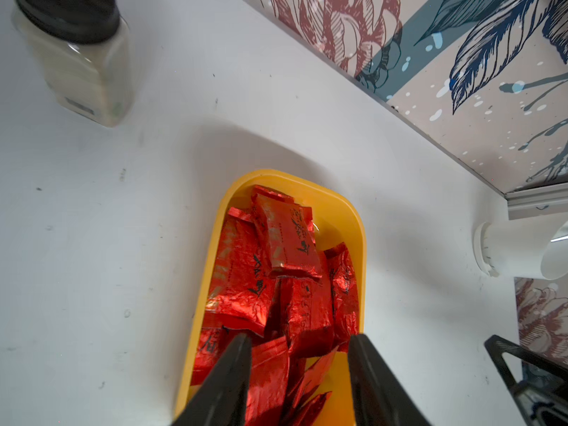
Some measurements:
Q1. From the camera, how far is point (518, 96), in centimeters? Leave out the unit.
A1. 41.4

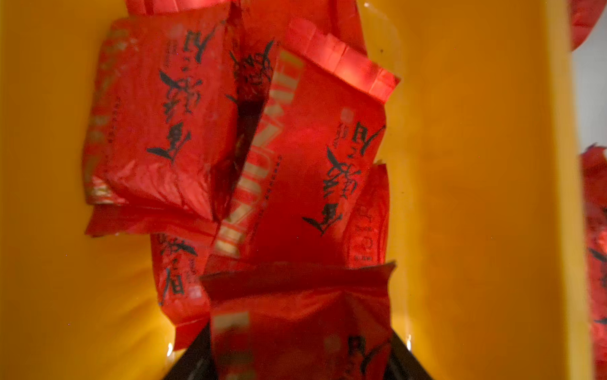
Q2. From the camera, how far is point (67, 271), in centimeters? Leave out the unit.
A2. 8.8

